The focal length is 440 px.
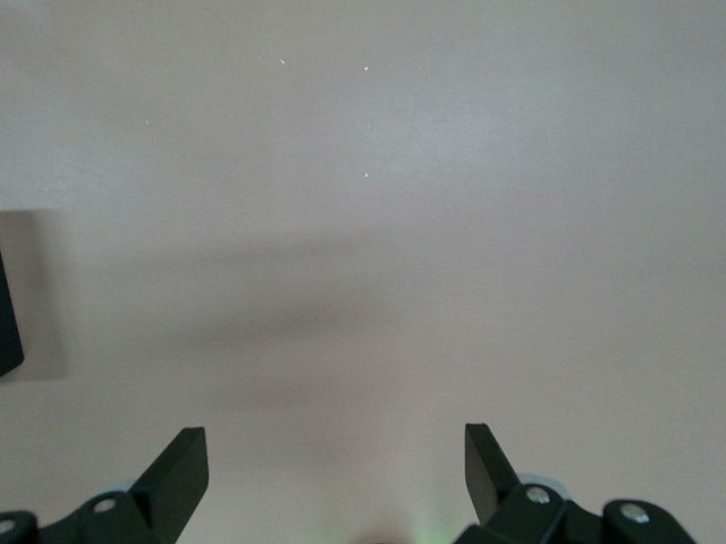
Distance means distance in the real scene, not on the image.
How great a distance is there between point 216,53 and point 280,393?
1.571ft

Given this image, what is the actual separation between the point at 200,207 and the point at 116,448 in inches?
15.98

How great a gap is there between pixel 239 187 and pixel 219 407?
0.33 meters

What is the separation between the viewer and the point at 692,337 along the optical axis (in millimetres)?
628

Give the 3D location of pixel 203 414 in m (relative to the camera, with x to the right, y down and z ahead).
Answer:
(-0.247, 0.214, 0.666)

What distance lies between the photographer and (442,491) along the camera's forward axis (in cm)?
68.7

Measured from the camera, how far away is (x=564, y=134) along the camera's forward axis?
0.58 meters

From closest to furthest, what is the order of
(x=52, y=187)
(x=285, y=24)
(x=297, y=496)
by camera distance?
1. (x=285, y=24)
2. (x=52, y=187)
3. (x=297, y=496)

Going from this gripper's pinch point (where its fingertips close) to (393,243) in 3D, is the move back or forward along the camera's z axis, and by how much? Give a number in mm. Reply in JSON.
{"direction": "forward", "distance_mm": 445}

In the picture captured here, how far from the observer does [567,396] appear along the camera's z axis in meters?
0.65

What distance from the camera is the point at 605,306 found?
2.041ft

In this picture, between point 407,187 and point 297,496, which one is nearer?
point 407,187

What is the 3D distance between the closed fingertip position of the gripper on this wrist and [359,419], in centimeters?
52.5

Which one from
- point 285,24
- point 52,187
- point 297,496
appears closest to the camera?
point 285,24

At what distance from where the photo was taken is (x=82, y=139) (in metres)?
0.59

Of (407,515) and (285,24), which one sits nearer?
(285,24)

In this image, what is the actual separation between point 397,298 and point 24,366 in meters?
0.57

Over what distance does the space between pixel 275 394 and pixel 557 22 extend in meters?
0.64

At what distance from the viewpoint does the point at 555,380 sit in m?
0.65

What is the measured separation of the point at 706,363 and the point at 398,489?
494 mm

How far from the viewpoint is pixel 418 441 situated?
0.67 m

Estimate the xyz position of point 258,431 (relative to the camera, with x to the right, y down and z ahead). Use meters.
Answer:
(-0.165, 0.241, 0.670)

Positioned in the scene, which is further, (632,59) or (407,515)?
(407,515)

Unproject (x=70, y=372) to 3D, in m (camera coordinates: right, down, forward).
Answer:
(-0.445, 0.149, 0.656)

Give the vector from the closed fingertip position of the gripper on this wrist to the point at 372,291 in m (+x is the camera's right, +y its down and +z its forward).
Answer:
(0.020, -0.034, 0.460)

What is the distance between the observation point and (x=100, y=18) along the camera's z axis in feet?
1.83

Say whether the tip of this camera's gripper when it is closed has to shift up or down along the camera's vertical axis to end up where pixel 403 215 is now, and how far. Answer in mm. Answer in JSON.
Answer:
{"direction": "up", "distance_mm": 139}
